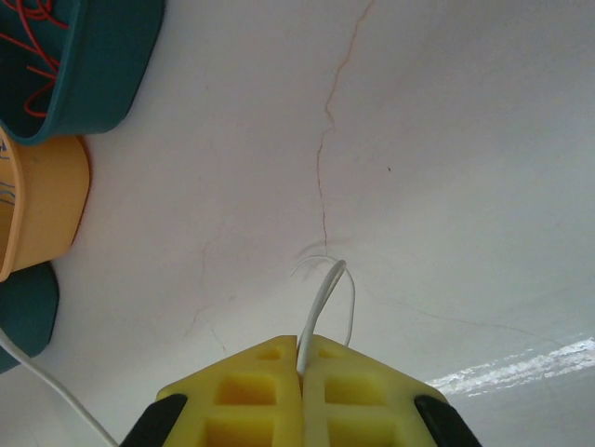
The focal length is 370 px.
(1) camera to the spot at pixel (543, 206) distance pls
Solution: 15.8cm
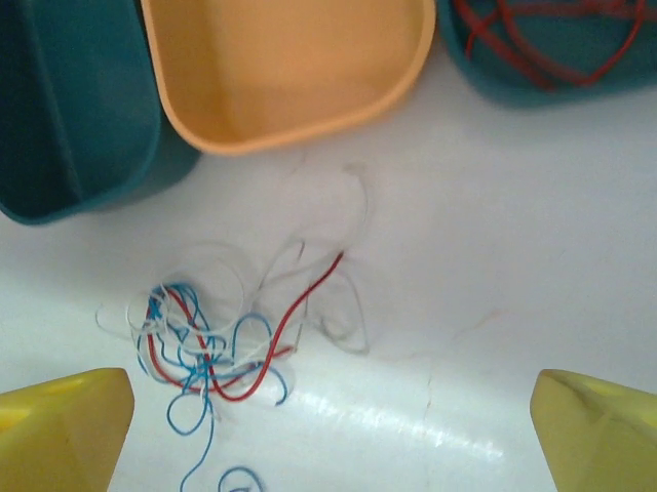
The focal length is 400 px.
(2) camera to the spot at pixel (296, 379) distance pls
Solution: 30.1cm
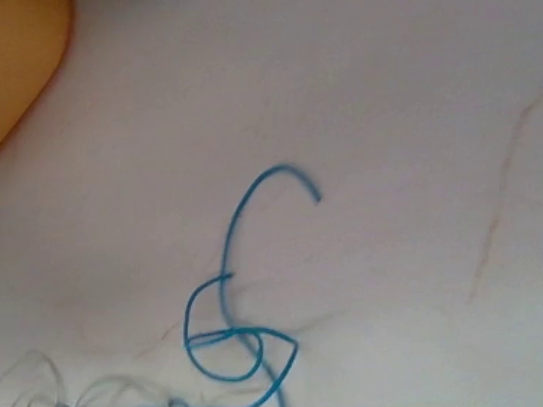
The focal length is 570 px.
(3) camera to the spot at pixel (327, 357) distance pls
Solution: 21.4cm
